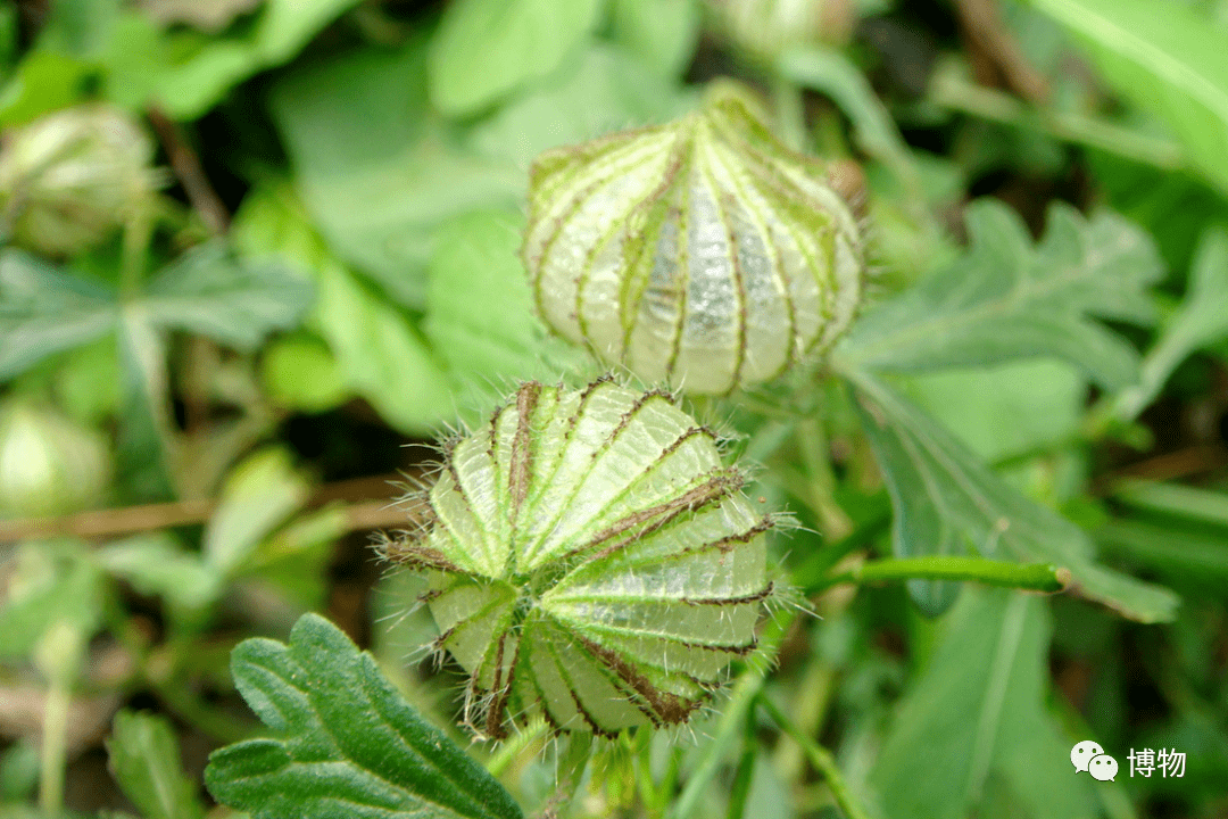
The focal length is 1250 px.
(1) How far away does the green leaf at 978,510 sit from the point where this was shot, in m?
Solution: around 0.068 metres
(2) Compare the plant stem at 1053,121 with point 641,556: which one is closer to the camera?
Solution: point 641,556
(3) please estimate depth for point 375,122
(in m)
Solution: around 0.102 metres
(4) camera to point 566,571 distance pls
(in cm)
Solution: around 5.0 centimetres
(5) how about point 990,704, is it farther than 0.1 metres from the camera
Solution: no
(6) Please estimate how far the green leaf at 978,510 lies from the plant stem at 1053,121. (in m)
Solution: around 0.059 metres
